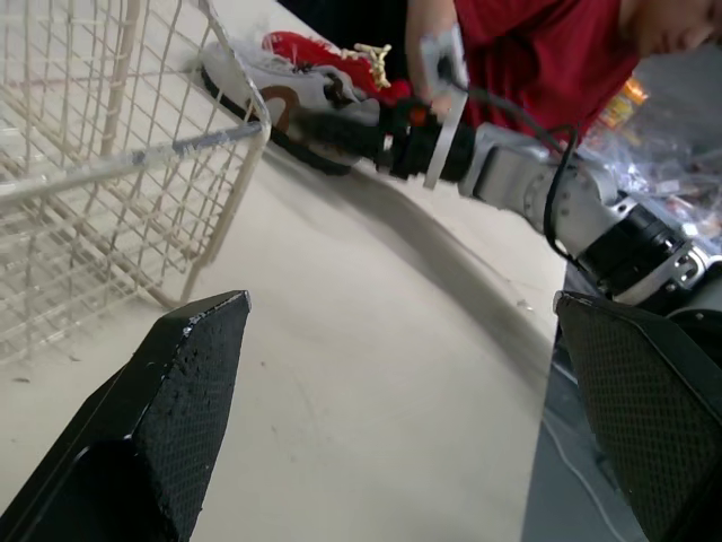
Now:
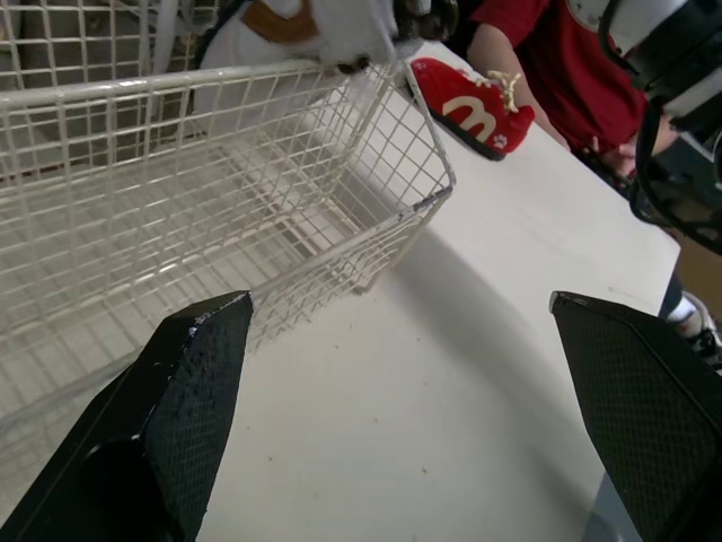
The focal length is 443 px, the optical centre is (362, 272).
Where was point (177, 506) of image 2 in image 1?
on the gripper
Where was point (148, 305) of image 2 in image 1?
out of view
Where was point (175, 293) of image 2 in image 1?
out of view
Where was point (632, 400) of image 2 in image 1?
on the gripper
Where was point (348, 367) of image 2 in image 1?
hidden
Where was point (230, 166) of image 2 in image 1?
out of view
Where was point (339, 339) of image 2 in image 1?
hidden
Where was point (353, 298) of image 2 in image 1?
hidden
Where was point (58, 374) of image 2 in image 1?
out of view
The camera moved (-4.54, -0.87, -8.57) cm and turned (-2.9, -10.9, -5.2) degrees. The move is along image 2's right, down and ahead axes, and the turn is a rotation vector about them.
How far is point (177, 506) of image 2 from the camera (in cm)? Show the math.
Match in image 1: it moves with the camera, so can't triangulate
Estimated depth ≈ 6.3 cm
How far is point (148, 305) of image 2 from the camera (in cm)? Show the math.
Match in image 1: out of view, so can't triangulate
Estimated depth ≈ 23.4 cm
